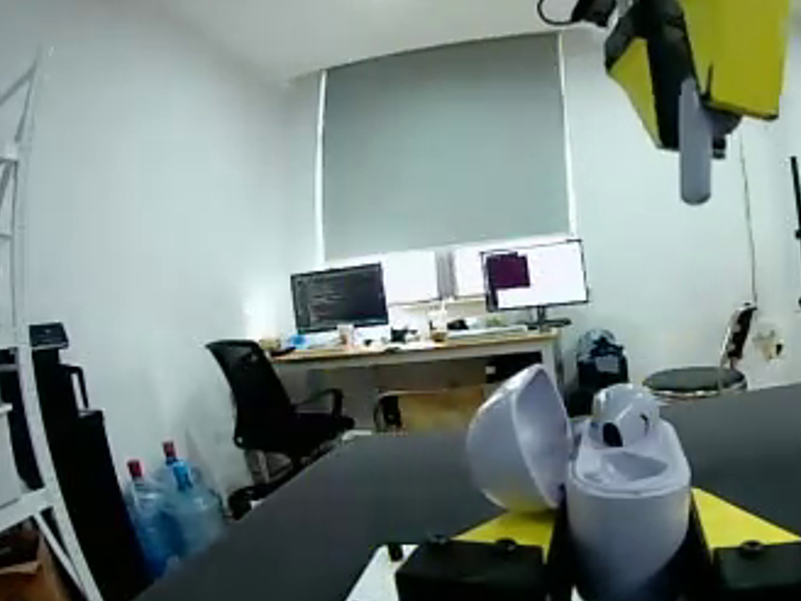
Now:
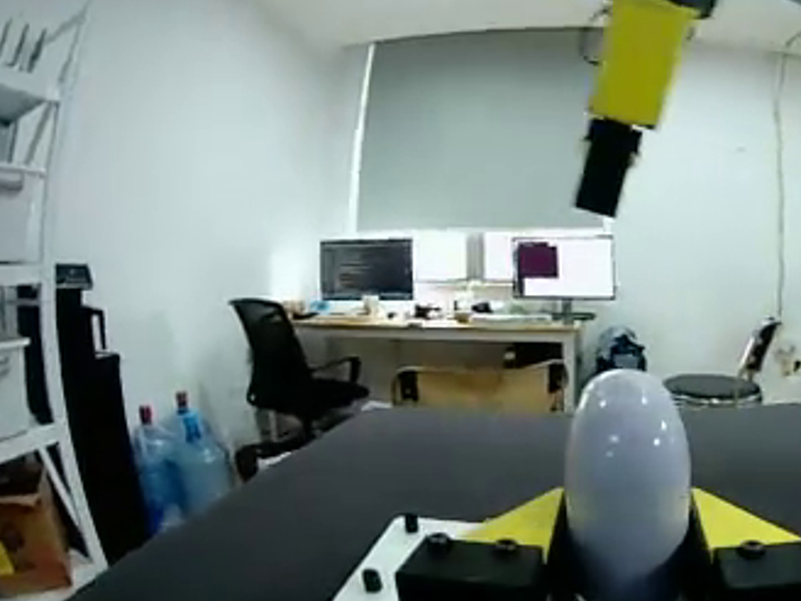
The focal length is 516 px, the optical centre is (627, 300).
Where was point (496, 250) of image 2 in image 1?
[466, 266]
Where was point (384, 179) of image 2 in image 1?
[347, 207]
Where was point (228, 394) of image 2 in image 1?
[214, 439]
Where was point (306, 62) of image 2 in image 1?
[259, 96]
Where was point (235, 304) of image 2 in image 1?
[211, 347]
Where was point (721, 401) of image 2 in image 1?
[706, 392]
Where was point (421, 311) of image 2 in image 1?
[397, 335]
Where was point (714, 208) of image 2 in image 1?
[679, 201]
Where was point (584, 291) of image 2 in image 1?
[558, 298]
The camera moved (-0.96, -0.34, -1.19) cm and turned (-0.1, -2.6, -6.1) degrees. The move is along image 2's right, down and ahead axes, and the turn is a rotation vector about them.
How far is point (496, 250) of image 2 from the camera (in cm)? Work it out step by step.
Match in image 1: (466, 266)
Lens distortion: small
Without the rotation = (466, 266) rotated by (0.1, 2.6, 6.1) degrees = (496, 250)
Disparity in x = 496 - 496 = 0 px, too small to triangulate
Depth ≈ 284.9 cm
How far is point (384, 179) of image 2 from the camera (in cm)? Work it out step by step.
Match in image 1: (347, 207)
Lens distortion: too large to triangulate
Depth ≈ 281.6 cm
